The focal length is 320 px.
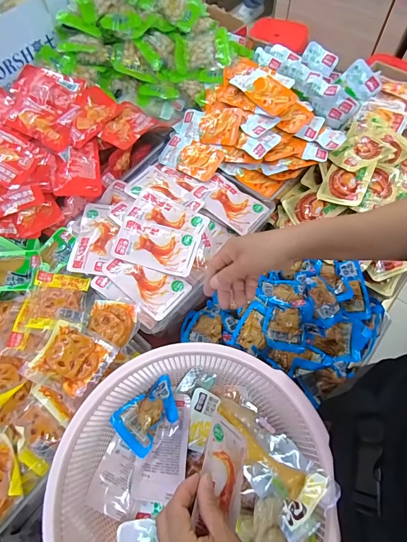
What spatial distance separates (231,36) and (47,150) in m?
0.441

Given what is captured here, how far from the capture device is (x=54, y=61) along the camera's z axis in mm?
591

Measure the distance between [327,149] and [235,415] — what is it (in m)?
0.471

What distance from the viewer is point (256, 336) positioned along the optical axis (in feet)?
1.682

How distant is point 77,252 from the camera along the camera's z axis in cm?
50.7

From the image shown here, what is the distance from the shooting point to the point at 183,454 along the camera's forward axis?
0.428 m

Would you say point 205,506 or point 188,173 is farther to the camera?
point 188,173

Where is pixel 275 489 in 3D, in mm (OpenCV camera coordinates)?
(86, 259, 384)

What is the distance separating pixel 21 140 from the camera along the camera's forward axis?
52.6cm

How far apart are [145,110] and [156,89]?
0.043m

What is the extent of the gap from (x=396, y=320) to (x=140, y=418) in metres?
1.364

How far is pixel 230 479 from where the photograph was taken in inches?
13.92

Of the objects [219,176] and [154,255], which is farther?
[219,176]

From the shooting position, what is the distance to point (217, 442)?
0.364m

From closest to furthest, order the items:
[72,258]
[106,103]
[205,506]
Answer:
1. [205,506]
2. [72,258]
3. [106,103]

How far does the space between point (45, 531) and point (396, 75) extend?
108.2 centimetres

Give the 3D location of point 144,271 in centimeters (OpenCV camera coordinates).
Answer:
(-9.0, 0.1, 49.2)

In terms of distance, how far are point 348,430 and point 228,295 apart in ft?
0.684

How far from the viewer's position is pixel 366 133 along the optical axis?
652 mm

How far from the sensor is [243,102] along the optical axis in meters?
0.582

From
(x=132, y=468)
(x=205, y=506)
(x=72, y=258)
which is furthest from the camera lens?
(x=72, y=258)

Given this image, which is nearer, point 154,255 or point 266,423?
point 266,423

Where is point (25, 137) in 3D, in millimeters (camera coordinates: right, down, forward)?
(-292, -218, 531)
